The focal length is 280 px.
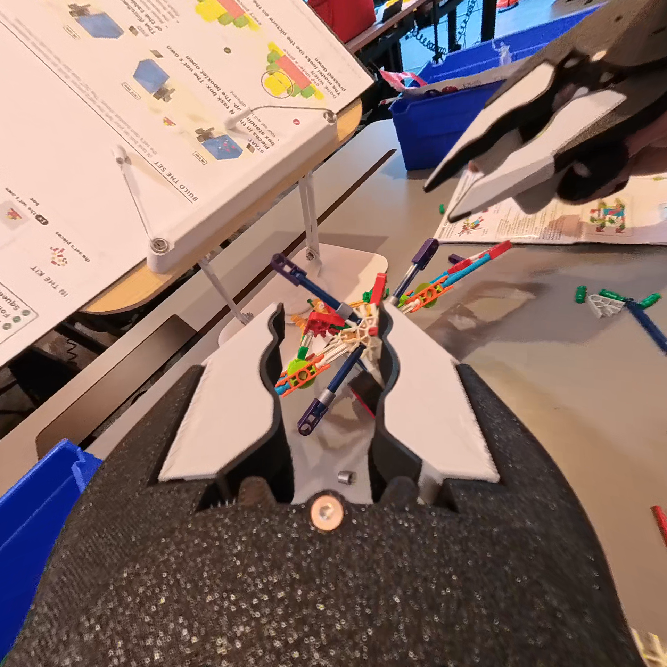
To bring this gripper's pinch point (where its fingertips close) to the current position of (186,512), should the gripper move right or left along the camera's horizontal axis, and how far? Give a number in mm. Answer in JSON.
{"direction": "left", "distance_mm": 29}

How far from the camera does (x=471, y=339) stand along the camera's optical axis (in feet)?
0.887

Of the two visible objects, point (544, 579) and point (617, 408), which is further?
point (617, 408)

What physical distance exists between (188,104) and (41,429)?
483 millimetres

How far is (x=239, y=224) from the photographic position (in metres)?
0.245

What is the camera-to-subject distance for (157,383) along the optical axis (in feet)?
1.264

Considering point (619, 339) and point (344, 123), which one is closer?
point (619, 339)

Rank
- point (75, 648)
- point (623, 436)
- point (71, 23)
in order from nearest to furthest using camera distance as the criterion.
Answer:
point (75, 648), point (623, 436), point (71, 23)

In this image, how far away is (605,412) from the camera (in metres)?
0.201

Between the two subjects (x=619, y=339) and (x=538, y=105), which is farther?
(x=619, y=339)

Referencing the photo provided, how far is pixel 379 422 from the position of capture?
0.073 metres

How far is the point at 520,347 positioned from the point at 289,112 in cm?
30.5

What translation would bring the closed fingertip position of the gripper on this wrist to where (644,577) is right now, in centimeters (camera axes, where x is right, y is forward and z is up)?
(16.9, 0.0, -14.8)

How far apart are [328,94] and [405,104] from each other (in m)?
0.254

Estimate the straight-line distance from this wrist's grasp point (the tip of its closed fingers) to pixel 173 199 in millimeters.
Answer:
173

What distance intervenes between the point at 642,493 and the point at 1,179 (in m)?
0.467

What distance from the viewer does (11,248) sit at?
0.624ft

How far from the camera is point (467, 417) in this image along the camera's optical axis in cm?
7.4

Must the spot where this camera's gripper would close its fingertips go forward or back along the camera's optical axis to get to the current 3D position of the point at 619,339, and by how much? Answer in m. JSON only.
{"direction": "forward", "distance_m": 0.075}

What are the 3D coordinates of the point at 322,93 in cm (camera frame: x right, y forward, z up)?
(-1.1, 27.7, 23.7)

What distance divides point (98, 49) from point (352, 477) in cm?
40.4

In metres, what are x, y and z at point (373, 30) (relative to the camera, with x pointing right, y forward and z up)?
(0.263, 1.851, 2.007)

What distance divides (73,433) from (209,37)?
488 mm

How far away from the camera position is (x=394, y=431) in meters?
0.070

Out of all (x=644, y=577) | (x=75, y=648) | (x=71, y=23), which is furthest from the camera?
(x=71, y=23)

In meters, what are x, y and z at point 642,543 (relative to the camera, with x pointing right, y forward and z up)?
(0.176, 0.159, -0.120)

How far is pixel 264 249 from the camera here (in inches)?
20.22
